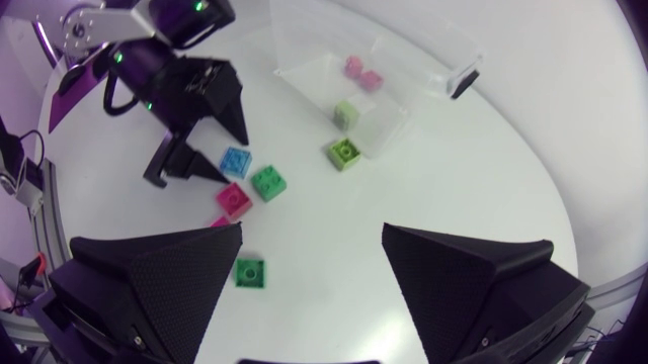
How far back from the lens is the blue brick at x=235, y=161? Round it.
28 cm from the camera.
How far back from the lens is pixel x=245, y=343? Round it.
20 cm from the camera.
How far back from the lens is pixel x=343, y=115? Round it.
31 cm from the camera.
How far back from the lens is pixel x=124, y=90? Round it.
35 cm from the camera.
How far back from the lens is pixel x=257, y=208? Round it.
27 cm from the camera.
